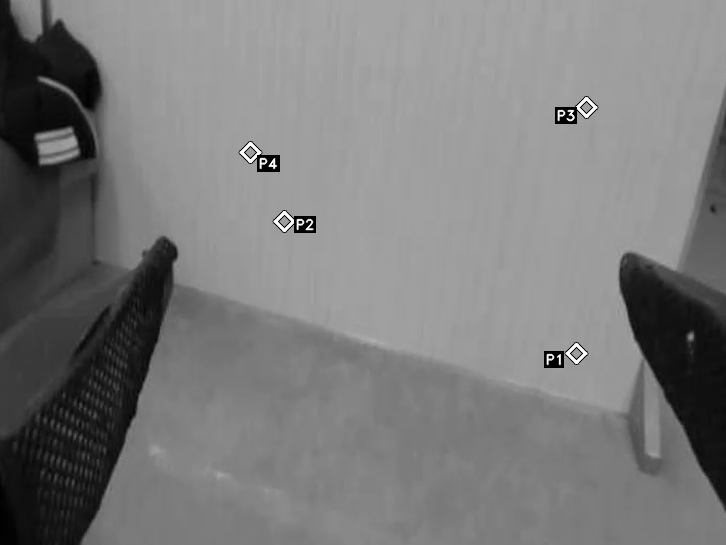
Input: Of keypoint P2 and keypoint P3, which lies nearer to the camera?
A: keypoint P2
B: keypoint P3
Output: B
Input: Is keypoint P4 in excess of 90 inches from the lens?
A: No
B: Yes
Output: A
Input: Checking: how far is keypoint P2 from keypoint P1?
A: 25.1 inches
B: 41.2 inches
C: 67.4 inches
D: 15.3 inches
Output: A
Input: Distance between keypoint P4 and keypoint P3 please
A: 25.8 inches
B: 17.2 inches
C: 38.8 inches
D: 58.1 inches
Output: A
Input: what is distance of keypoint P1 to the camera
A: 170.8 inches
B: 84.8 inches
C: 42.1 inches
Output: C
